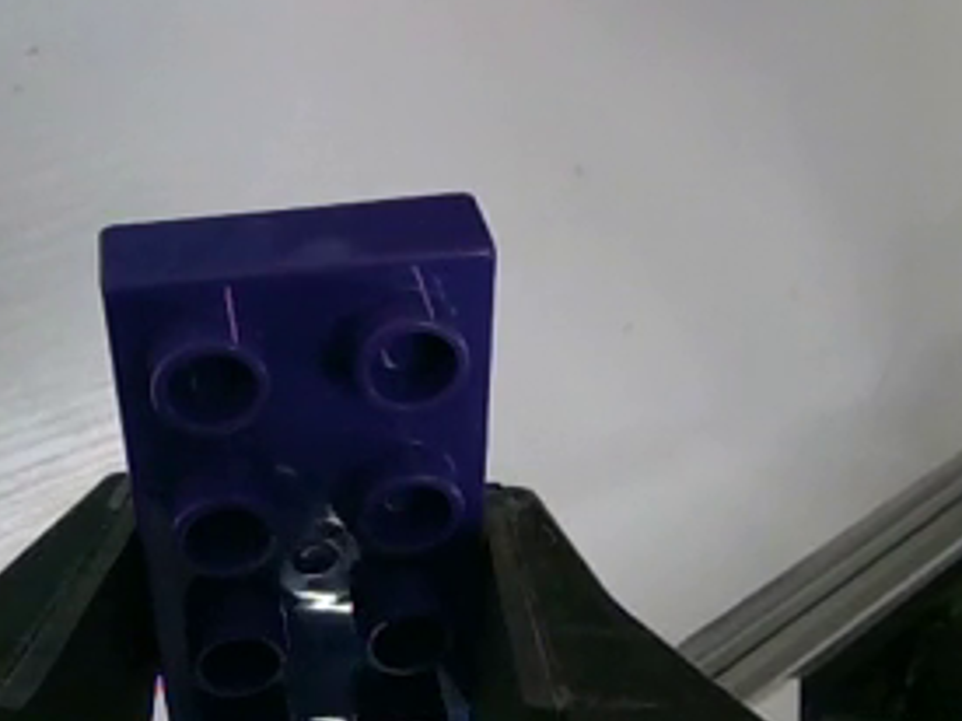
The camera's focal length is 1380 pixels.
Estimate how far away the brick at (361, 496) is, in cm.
12.3
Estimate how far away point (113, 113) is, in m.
0.332
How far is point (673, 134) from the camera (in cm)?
47.2
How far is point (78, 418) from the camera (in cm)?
34.1
